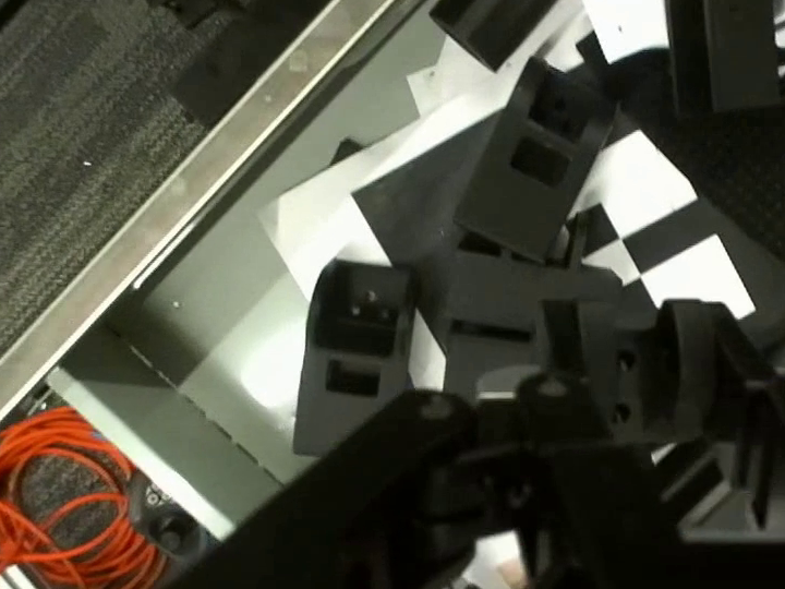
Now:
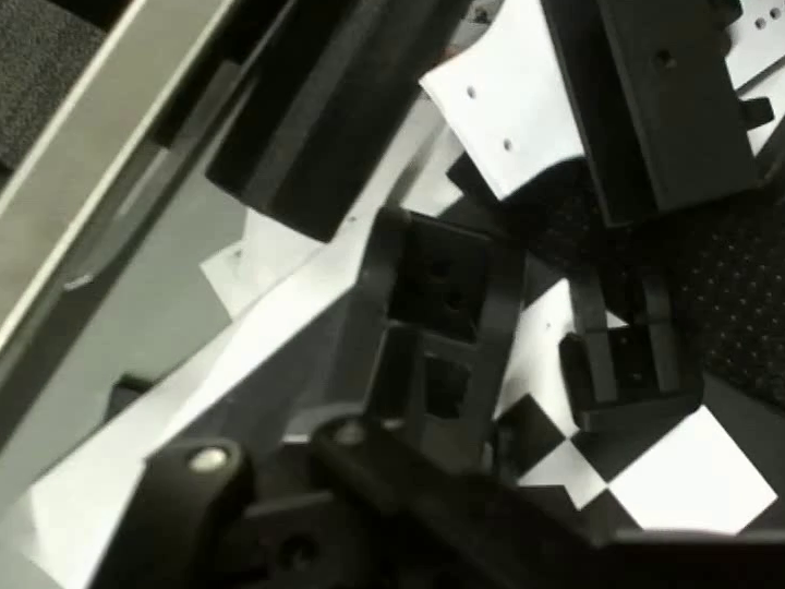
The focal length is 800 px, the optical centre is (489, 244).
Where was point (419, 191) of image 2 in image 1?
[556, 52]
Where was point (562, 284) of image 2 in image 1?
[636, 133]
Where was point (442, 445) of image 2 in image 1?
[544, 203]
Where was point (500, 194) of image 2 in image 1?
[610, 60]
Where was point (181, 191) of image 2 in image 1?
[408, 22]
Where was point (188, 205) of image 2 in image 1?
[408, 32]
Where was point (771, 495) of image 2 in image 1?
[751, 306]
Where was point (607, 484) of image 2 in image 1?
[641, 275]
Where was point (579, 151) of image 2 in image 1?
[665, 42]
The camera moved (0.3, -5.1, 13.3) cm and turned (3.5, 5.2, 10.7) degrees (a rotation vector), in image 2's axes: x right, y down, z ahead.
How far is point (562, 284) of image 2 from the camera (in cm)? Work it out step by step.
In image 1: (636, 133)
Lens distortion: small
Without the rotation = (636, 133) rotated by (-3.5, -5.2, -10.7) degrees = (543, 165)
Disparity in y = 165 - 284 = -119 px
Pixels from centre = 165 - 244 = -79 px
Depth = (focal length * move down - pixels from centre * move ahead) / disparity = (800 * (-5.1) - (-79) * 13.3) / (-119) = (-4080 - (-1050.7)) / (-119) = -3029.3 / (-119) = 25.5 cm
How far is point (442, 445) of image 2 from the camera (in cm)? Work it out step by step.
In image 1: (544, 203)
Lens distortion: small
Without the rotation = (544, 203) rotated by (-3.5, -5.2, -10.7) degrees = (468, 249)
Disparity in y = 249 - 445 = -196 px
Pixels from centre = 249 - 244 = 5 px
Depth = (focal length * move down - pixels from centre * move ahead) / disparity = (800 * (-5.1) - 5 * 13.3) / (-196) = (-4080 - 66.5) / (-196) = -4146.5 / (-196) = 21.2 cm
